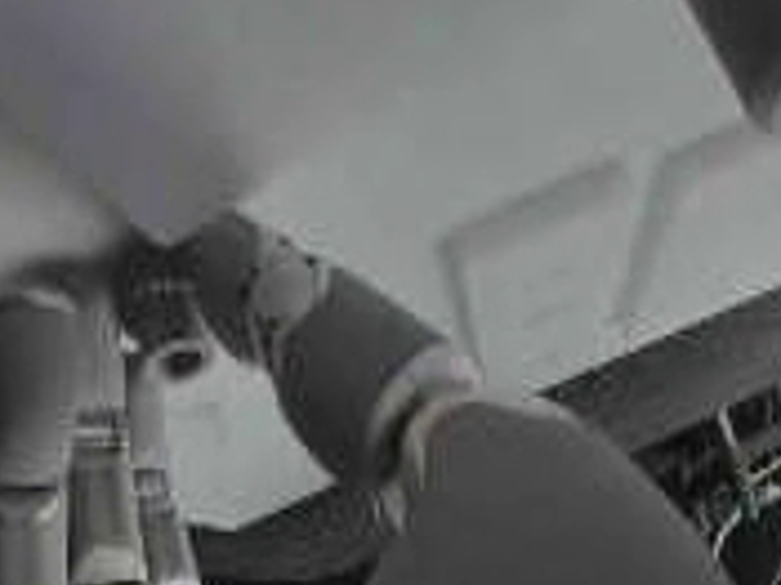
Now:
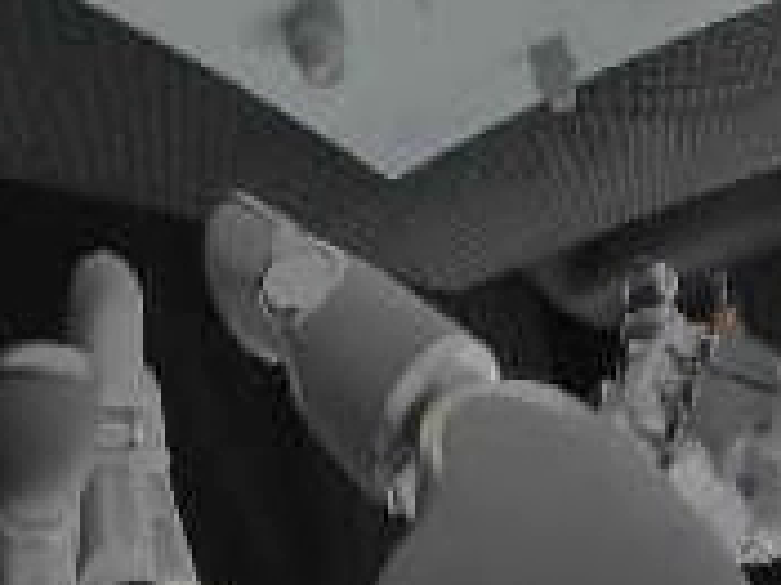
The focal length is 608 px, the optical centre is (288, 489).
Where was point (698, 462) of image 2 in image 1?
out of view
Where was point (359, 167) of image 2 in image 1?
[193, 524]
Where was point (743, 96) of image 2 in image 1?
[591, 419]
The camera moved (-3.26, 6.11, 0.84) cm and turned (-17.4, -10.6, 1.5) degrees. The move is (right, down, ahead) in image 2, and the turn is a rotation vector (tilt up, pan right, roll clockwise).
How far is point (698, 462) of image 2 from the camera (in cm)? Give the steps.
Match in image 1: out of view, so can't triangulate
Depth by eye ≈ 24.4 cm
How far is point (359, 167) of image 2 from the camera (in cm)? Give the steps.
Match in image 1: (193, 524)
Lens distortion: too large to triangulate
Depth by eye ≈ 33.5 cm
